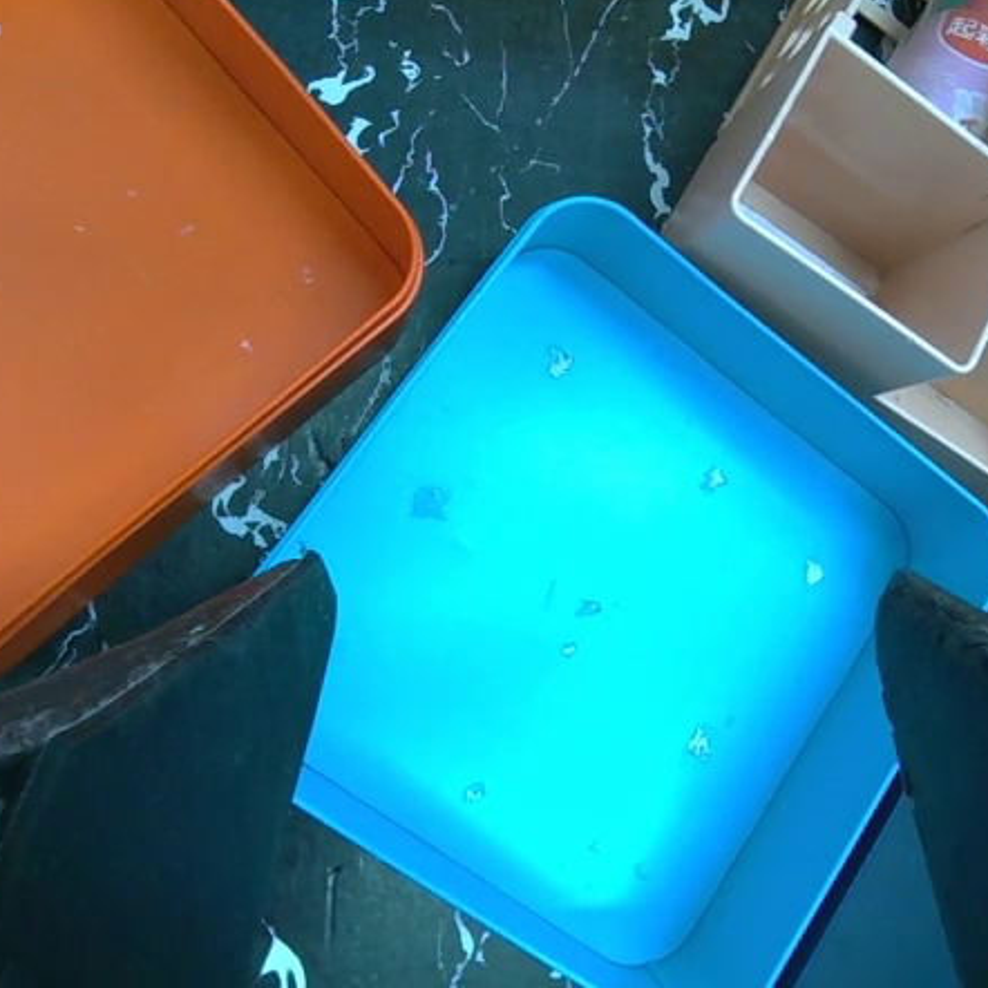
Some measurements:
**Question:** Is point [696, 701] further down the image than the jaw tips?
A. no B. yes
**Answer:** B

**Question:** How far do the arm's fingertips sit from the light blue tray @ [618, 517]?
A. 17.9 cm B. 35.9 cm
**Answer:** A

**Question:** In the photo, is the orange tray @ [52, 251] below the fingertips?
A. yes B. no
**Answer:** B

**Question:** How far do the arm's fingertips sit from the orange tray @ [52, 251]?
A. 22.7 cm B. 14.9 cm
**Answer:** A

